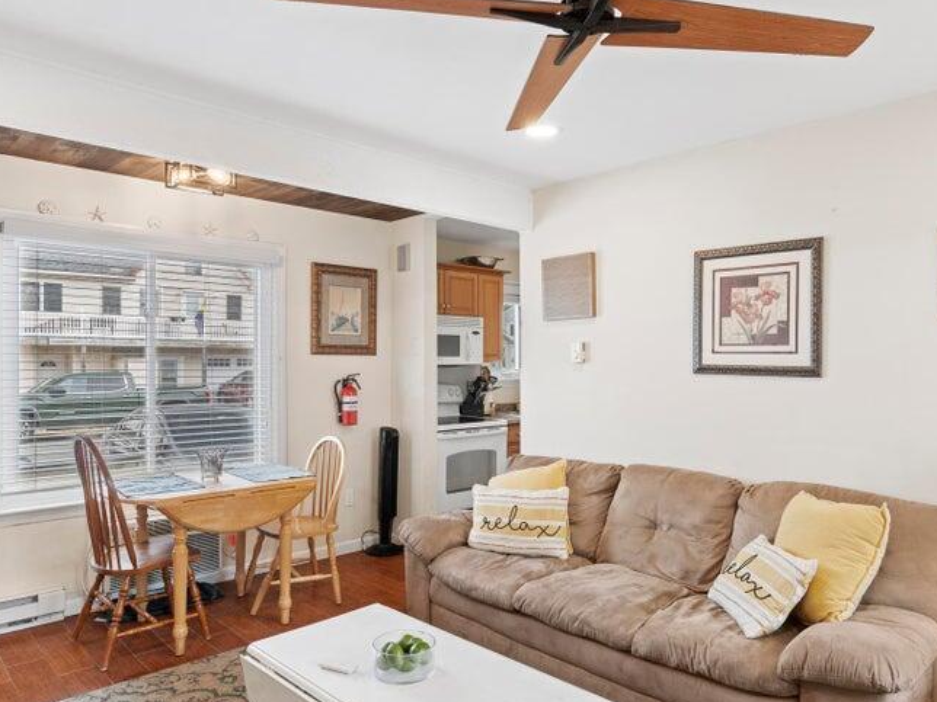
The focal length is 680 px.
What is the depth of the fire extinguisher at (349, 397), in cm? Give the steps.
Edge pixels: (347, 374), (352, 426)
True span ≈ 35.5 cm
Span in the image = √((352 − 347)² + (426 − 374)²) = 52 px
Depth = focal length × true span ÷ span in the image = 680 × 35.5 ÷ 52 = 464.2 cm
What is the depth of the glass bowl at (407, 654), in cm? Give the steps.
Edge pixels: (374, 658), (434, 658)
True span ≈ 17.9 cm
Span in the image = 434 − 374 = 60 px
Depth = focal length × true span ÷ span in the image = 680 × 17.9 ÷ 60 = 202.9 cm
